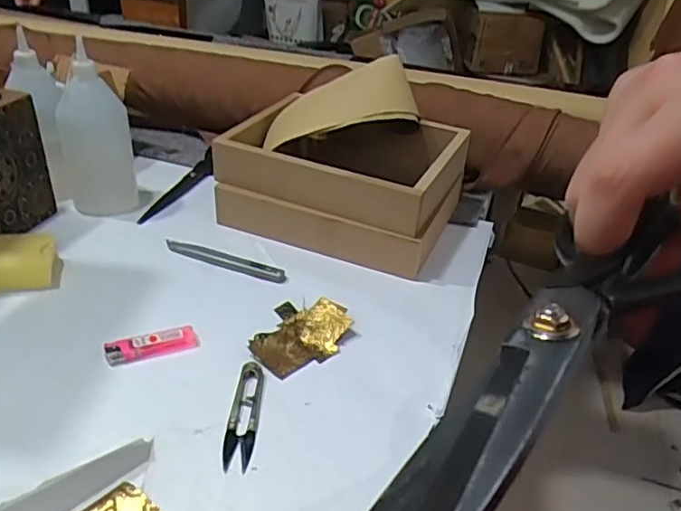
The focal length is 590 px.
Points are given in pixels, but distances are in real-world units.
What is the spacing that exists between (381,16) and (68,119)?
188.3 cm

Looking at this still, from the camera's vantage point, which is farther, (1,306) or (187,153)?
(187,153)

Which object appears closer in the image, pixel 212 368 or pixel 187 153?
pixel 212 368

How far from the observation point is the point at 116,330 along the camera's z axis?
1.775ft

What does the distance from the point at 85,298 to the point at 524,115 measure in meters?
0.585

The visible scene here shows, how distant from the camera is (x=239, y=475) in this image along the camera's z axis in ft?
1.390

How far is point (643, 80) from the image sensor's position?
0.724 ft

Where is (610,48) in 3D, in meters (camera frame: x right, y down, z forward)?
(0.747, -0.572, 1.631)

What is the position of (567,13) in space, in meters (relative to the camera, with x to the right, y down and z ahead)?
(0.562, -0.600, 1.463)

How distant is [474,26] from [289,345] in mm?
1684

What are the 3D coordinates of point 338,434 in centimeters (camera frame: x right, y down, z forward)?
(-0.1, 13.9, 45.8)

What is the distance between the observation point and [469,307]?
60.6cm

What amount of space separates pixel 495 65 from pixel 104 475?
5.585ft

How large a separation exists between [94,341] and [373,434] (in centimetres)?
26.1

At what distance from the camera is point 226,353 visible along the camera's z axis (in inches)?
20.94

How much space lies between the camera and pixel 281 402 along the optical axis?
0.481m

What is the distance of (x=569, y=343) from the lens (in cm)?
16.7

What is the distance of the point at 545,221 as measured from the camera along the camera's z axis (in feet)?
5.614

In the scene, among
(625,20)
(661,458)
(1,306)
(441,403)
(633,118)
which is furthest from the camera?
(625,20)

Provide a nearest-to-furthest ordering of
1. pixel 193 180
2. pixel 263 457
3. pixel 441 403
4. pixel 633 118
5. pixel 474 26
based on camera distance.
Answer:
1. pixel 633 118
2. pixel 263 457
3. pixel 441 403
4. pixel 193 180
5. pixel 474 26

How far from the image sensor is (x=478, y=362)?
175.0 cm

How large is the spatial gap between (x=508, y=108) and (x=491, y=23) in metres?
1.147

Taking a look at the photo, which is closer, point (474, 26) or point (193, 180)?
point (193, 180)
